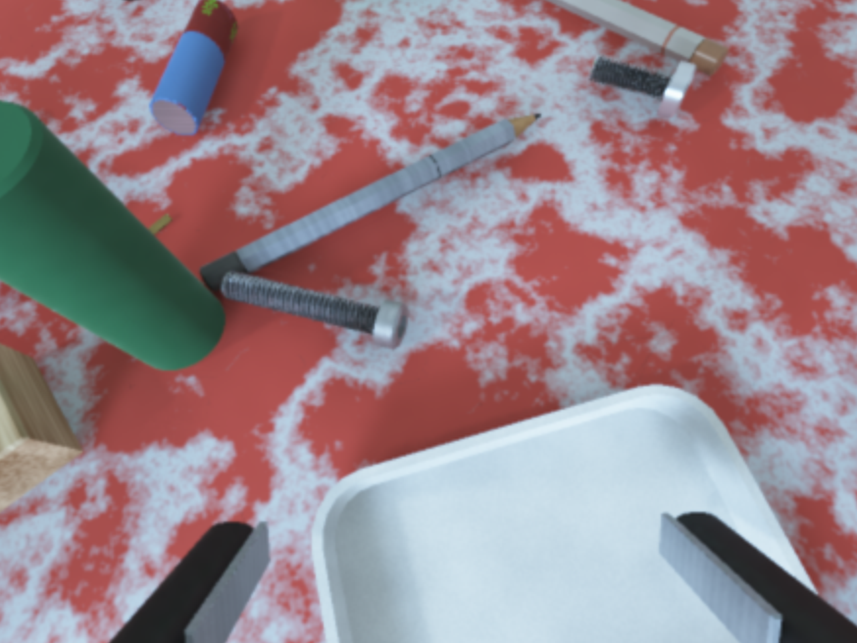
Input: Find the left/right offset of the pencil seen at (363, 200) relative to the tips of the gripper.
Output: 31 mm to the left
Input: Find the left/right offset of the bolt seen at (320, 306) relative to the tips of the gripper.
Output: 43 mm to the left
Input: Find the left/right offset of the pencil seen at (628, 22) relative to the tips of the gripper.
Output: 81 mm to the right
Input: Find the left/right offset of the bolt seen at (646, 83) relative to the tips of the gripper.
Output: 78 mm to the right
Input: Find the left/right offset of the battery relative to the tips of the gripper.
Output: 104 mm to the left
